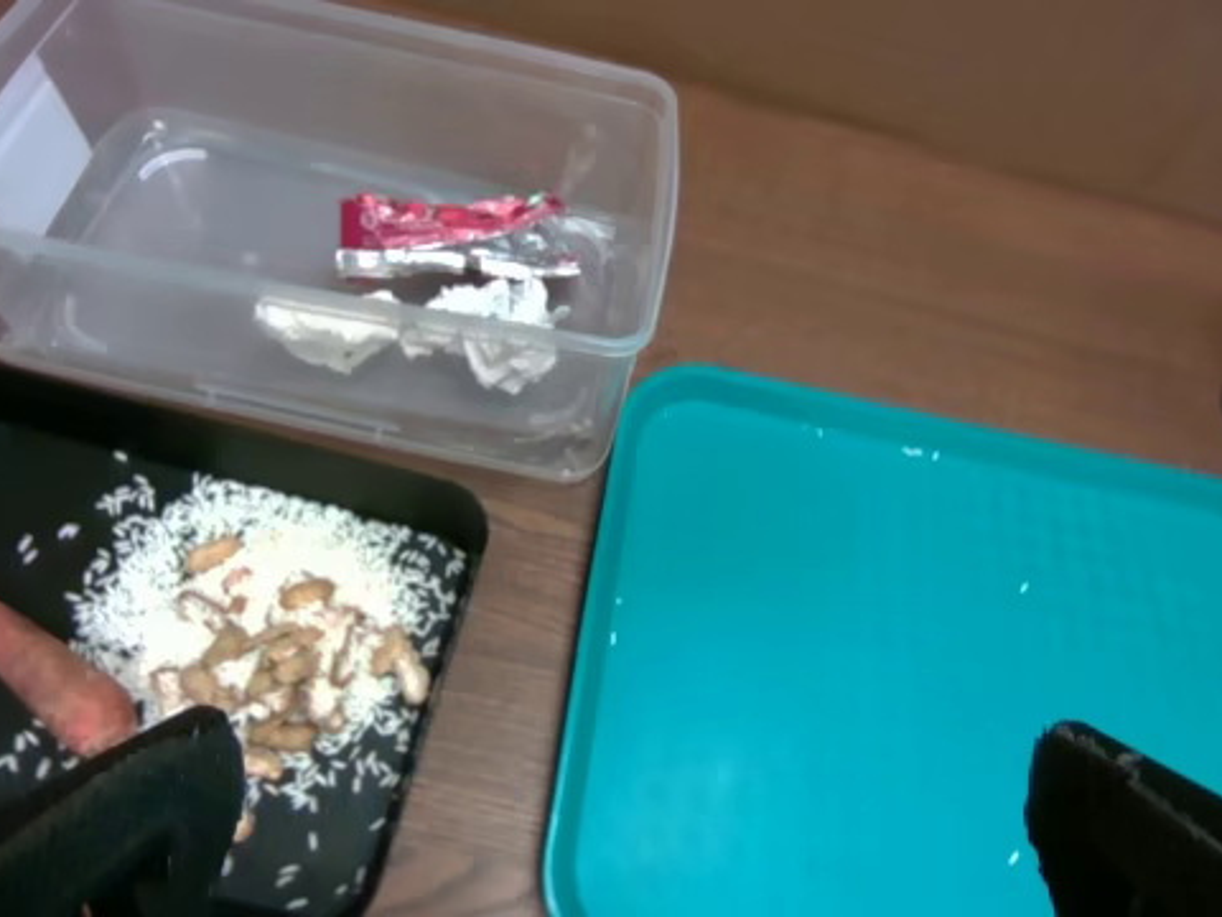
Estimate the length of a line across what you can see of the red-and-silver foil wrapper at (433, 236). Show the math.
True span: about 12.4 cm
Edges: (342, 236), (566, 236)
Span in the image = 566 - 342 = 224 px
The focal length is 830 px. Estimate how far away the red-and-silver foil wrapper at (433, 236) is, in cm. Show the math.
Depth = focal length * true span / span in the image = 830 * 12.4 / 224 = 45.9 cm
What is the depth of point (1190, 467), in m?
0.513
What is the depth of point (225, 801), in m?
0.093
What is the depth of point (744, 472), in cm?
44.9
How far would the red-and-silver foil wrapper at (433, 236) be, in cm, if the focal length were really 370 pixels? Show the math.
Depth = focal length * true span / span in the image = 370 * 12.4 / 224 = 20.5 cm
